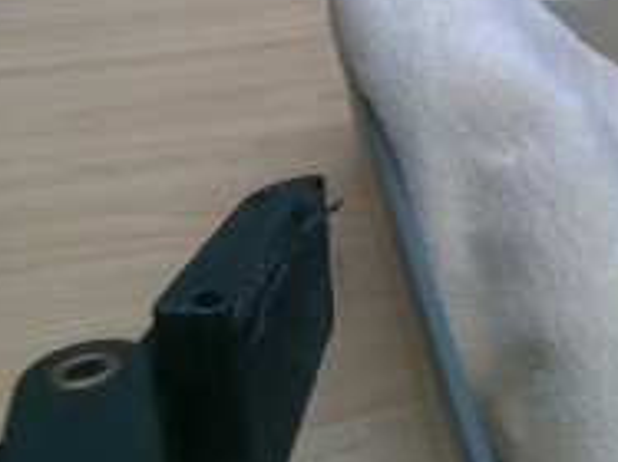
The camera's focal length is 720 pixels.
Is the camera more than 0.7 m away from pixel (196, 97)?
no
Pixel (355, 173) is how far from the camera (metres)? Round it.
0.31 m
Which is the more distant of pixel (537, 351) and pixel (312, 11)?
pixel (312, 11)
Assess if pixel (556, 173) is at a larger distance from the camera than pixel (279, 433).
yes
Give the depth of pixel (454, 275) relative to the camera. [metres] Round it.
0.18 m
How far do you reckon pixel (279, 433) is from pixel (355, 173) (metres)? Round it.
0.24 m
